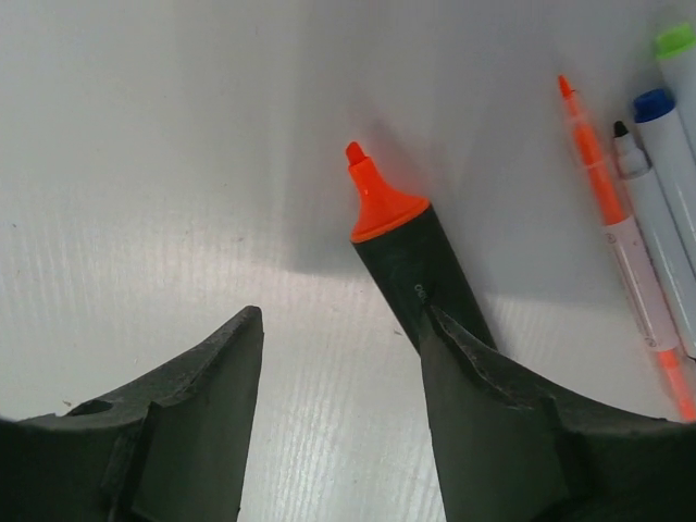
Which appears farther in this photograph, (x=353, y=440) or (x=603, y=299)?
(x=353, y=440)

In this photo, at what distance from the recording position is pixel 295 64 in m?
0.140

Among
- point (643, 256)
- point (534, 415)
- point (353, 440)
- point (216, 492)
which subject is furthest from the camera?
point (353, 440)

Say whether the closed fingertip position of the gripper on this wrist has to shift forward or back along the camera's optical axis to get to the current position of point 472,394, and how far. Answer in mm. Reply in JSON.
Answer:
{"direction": "back", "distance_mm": 59}

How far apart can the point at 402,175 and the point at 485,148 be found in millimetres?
26

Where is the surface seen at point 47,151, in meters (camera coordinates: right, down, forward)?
(-0.105, -0.038, 0.162)

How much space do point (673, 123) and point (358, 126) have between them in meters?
0.087

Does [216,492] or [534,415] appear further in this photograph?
[216,492]

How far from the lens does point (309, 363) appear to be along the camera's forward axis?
7.15 inches

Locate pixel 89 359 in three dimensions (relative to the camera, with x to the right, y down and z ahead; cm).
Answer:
(-10.9, 4.2, 19.7)

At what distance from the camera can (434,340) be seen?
0.419ft

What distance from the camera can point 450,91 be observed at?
0.137 metres

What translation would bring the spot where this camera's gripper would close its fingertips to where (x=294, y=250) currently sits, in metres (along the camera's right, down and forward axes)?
(-0.017, -0.021, 0.014)

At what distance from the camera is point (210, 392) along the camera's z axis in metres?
0.091

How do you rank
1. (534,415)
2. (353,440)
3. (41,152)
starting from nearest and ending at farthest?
1. (534,415)
2. (41,152)
3. (353,440)

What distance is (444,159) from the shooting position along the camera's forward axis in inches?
5.68

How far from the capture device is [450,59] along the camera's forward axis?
133mm

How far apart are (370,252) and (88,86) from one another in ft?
0.349

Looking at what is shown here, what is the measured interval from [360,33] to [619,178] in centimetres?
8.6

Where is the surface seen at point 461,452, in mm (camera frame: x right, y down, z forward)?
(24, 41, 101)

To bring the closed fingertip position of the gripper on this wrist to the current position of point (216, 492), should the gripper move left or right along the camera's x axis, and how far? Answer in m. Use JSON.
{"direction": "left", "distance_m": 0.025}

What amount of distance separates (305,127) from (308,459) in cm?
13.9

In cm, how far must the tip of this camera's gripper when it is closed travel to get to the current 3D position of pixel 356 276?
1.9

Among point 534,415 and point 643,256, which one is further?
point 643,256

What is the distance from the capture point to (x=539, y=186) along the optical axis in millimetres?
143

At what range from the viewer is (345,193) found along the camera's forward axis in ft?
0.502

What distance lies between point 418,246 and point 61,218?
0.131 meters
